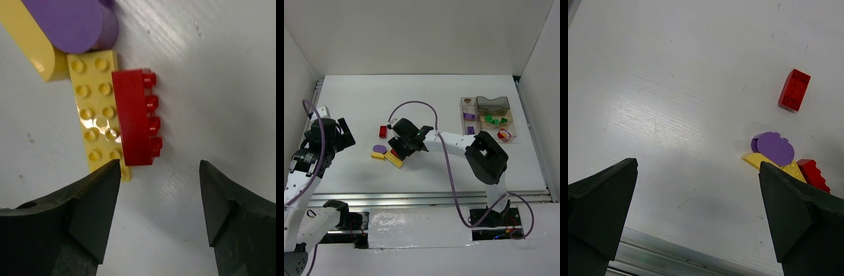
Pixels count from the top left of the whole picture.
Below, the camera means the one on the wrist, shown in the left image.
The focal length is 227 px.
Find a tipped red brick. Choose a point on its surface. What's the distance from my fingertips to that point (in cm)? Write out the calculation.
Where the fingertips would meet: pixel (158, 165), depth ~ 14.9 cm
Tipped red brick: pixel (134, 117), depth ~ 14.5 cm
Forward = object depth - fingertip depth = 14.5 - 14.9 = -0.4 cm
Right of the fingertips ~ -1.6 cm
Down from the fingertips ~ -3.1 cm
Total distance = sqrt(forward**2 + right**2 + down**2) = sqrt((-0.4)**2 + (-1.6)**2 + (-3.1)**2) = 3.5 cm
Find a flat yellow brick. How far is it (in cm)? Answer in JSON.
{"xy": [96, 115], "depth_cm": 15.8}
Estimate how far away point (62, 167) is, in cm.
19.5
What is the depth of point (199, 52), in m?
0.157
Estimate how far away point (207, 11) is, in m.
0.149
